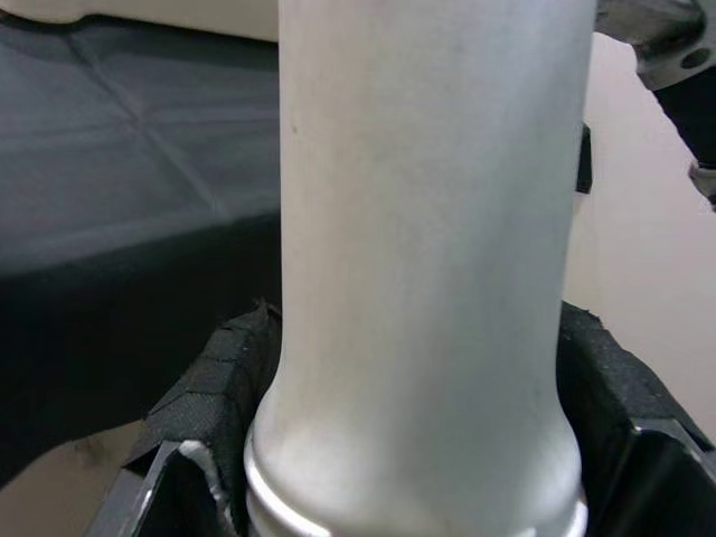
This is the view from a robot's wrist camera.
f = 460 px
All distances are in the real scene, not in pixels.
dist the spot at pixel (x=618, y=413) to the spot at pixel (x=461, y=151): 4.3 cm
distance camera to the spot at pixel (x=461, y=151): 5.2 cm
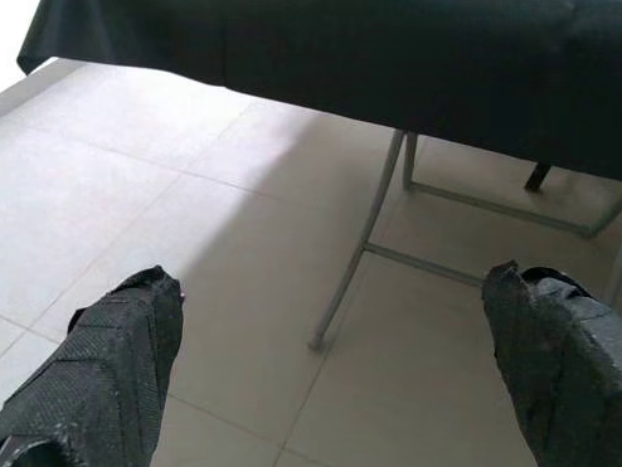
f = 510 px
dist the spot at pixel (x=309, y=403) to the spot at pixel (x=324, y=345): 11.7 cm
distance camera to the spot at pixel (x=309, y=403): 87.5 cm
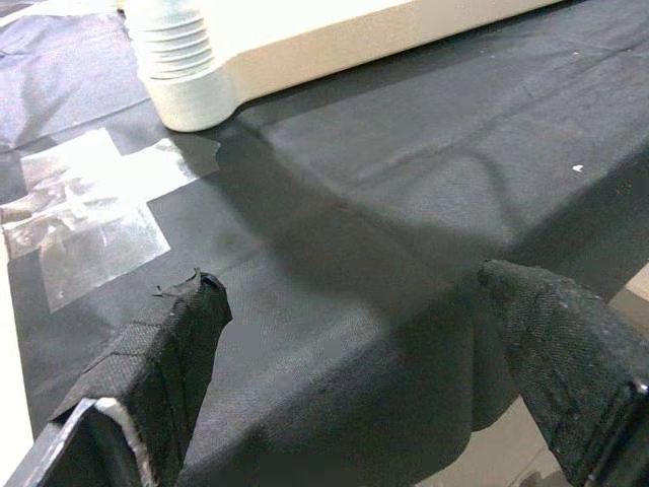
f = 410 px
dist the spot at pixel (x=276, y=448) to the spot at pixel (x=13, y=288): 16.1 cm
distance camera to the spot at pixel (x=27, y=402): 16.6 cm
